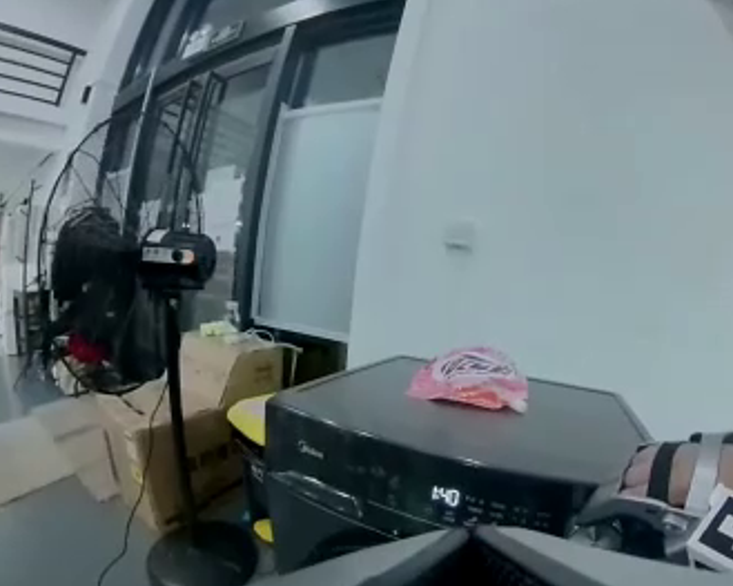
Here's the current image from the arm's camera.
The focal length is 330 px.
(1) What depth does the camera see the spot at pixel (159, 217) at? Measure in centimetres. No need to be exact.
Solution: 257 centimetres from the camera.
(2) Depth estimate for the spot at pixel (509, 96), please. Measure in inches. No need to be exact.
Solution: 40 inches from the camera.
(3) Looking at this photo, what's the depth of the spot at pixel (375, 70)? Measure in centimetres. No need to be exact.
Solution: 178 centimetres, roughly.
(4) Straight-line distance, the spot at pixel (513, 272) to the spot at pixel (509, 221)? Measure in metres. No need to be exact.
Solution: It's about 0.17 metres.
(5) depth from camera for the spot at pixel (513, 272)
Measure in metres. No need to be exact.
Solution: 1.01 metres from the camera.
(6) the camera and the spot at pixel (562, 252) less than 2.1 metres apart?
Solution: yes
